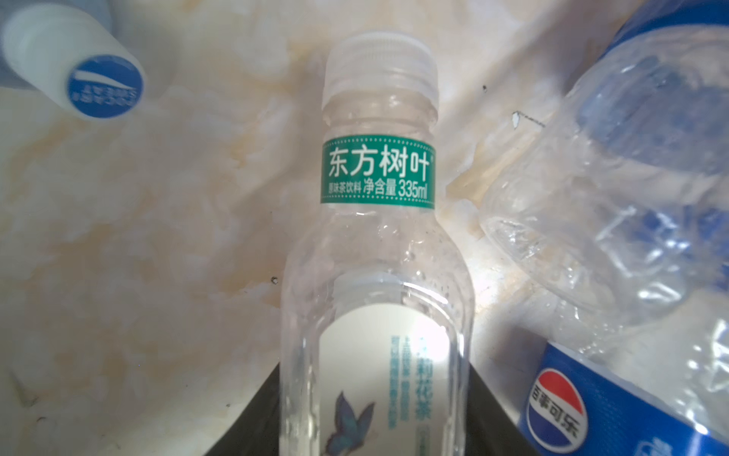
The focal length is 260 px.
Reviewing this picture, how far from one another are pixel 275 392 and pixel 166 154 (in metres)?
0.121

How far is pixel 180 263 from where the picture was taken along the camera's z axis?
13.0 centimetres

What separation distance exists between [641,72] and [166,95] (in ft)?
0.645

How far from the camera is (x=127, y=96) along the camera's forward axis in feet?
0.336

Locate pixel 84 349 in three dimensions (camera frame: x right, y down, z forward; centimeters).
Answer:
(-14.7, 6.4, 13.1)

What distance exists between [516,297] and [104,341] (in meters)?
0.212

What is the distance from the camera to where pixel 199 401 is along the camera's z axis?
0.132 m

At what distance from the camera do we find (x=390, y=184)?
7.3 centimetres

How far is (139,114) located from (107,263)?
7.3cm

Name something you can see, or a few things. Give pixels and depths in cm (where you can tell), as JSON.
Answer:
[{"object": "green neck band", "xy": [377, 173]}, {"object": "Pepsi bottle", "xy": [616, 399], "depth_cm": 8.6}, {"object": "tea bottle", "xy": [377, 276]}]

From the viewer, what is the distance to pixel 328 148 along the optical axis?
0.268 ft

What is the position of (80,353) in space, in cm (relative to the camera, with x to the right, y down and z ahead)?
(-14.9, 6.6, 13.2)

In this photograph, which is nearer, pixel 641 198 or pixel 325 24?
pixel 641 198

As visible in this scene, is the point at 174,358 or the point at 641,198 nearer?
the point at 641,198

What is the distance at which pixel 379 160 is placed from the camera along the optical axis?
0.073 metres

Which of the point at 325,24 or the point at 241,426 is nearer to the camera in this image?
the point at 241,426

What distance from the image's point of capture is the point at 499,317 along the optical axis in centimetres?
12.9

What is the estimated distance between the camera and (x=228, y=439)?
0.058 metres
